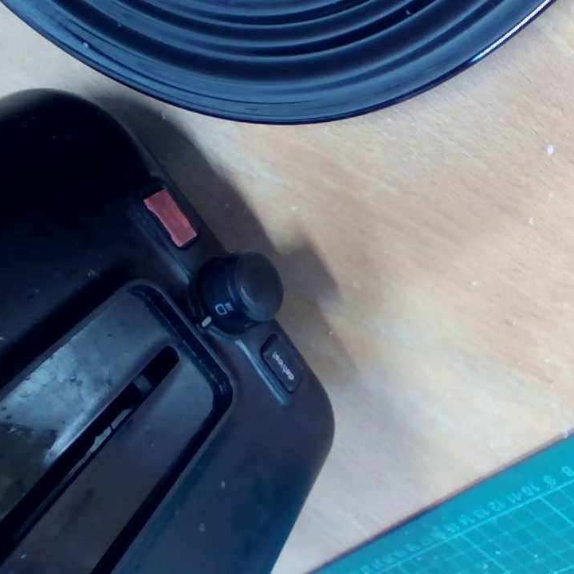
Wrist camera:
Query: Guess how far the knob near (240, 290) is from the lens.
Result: About 0.258 m from the camera.
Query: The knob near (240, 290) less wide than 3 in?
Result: Yes
